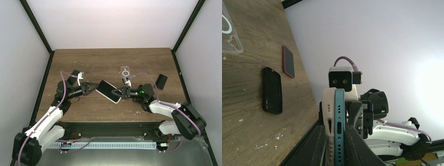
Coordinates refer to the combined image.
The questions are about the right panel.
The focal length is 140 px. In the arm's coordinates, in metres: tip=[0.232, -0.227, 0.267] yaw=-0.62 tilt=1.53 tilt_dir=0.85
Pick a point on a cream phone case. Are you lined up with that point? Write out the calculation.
Cream phone case: at (328, 121)
Going straight down, the gripper lands at: (335, 133)
Offset right in the image ≈ -0.005 m
Offset up in the image ≈ 0.009 m
Image right, in the arm's axes = (cos(yaw), sin(yaw)) = (cos(-0.62), sin(-0.62)) = (0.814, -0.581)
Image up, in the arm's axes = (-sin(yaw), cos(yaw)) = (0.581, 0.814)
Move = offset right * image right + offset up * image up = -0.005 * (0.814, -0.581) + 0.009 * (0.581, 0.814) = (0.001, 0.010) m
New position = tip + move = (0.232, -0.227) + (0.001, 0.010) = (0.233, -0.217) m
Length of the move = sqrt(0.001^2 + 0.010^2) = 0.010 m
Lined up (within 0.02 m)? 0.010 < 0.02, so yes
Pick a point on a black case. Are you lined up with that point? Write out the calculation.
Black case: at (272, 90)
Going straight down, the gripper lands at: (335, 133)
Offset right in the image ≈ 0.079 m (as if seen from straight overhead; perspective puts the point's pixel left of the landing spot)
Offset up in the image ≈ 0.302 m
Image right, in the arm's axes = (cos(yaw), sin(yaw)) = (cos(-0.62), sin(-0.62)) = (0.814, -0.581)
Image up, in the arm's axes = (-sin(yaw), cos(yaw)) = (0.581, 0.814)
Move = offset right * image right + offset up * image up = 0.079 * (0.814, -0.581) + 0.302 * (0.581, 0.814) = (0.240, 0.200) m
New position = tip + move = (0.232, -0.227) + (0.240, 0.200) = (0.472, -0.027) m
Length of the move = sqrt(0.240^2 + 0.200^2) = 0.312 m
Lined up (within 0.02 m)? 0.312 >= 0.02, so no
